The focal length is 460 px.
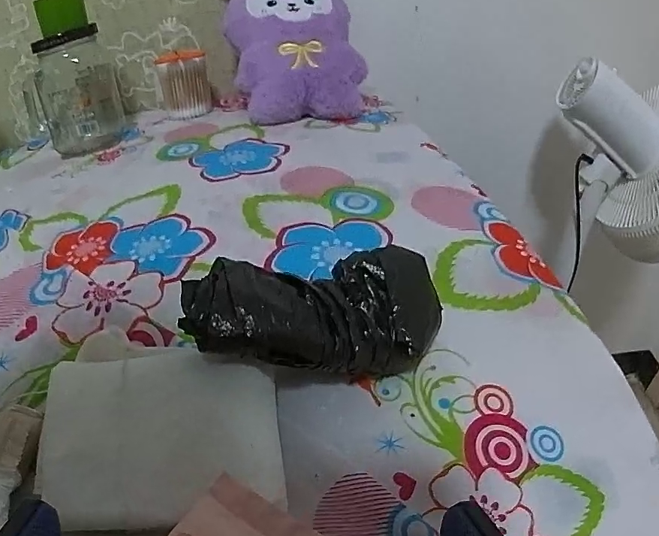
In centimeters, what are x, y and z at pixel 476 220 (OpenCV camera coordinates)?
(9.8, -3.4, 29.7)

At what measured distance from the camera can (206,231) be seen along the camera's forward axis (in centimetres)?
28.2

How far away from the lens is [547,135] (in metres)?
0.681

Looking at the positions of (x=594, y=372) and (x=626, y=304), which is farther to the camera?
(x=626, y=304)

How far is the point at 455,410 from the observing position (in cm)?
17.2

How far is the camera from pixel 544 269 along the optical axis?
256 mm

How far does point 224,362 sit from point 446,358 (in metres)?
0.096

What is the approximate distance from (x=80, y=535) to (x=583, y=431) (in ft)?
0.654

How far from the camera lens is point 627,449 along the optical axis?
0.155m

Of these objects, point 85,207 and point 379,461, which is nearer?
point 379,461

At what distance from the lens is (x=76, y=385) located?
0.149 meters

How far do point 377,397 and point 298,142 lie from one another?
28.8 centimetres

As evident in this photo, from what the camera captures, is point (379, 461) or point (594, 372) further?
point (594, 372)

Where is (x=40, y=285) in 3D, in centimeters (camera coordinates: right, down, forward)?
(-17.4, 0.3, 24.4)

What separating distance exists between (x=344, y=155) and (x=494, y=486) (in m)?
0.295

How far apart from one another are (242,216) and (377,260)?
5.33 inches

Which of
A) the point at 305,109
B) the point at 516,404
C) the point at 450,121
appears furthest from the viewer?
the point at 450,121

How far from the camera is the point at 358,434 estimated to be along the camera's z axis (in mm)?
162

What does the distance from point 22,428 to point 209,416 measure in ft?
0.258

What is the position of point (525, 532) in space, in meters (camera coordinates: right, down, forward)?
(0.071, 0.084, 0.129)

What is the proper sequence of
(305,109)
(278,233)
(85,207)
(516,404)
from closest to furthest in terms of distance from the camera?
(516,404), (278,233), (85,207), (305,109)

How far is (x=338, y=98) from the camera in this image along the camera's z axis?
454 mm

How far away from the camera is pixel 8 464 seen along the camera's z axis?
0.417 feet
